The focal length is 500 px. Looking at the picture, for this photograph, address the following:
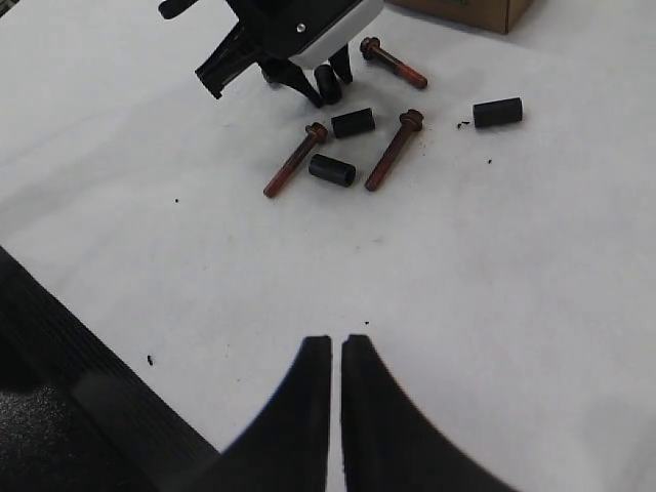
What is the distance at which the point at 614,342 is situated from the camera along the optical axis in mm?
296

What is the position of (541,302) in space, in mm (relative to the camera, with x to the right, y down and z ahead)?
(132, 49, 318)

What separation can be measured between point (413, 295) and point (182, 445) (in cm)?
18.0

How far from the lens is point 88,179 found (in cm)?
47.3

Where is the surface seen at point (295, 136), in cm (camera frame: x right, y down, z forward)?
(-3.3, -7.7, 43.6)

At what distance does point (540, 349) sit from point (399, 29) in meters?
0.313

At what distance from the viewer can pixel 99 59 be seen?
56.2 cm

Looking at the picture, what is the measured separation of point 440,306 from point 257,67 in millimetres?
301

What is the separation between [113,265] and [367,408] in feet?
1.264

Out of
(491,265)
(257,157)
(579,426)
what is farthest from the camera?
(257,157)

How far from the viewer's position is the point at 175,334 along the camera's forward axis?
1.216 ft

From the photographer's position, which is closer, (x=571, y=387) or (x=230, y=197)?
(x=571, y=387)

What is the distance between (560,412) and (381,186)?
0.195 m

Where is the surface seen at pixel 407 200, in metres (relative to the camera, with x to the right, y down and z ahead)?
(0.056, -0.019, 0.378)

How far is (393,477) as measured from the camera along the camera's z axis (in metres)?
0.062

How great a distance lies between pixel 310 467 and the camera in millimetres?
64

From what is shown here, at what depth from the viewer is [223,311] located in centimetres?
37.0

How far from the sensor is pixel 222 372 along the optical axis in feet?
1.140

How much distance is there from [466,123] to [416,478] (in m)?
0.367

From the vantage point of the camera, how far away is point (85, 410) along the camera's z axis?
1.154 feet

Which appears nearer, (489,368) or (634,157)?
(489,368)

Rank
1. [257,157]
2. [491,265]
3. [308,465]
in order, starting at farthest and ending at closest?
[257,157] → [491,265] → [308,465]
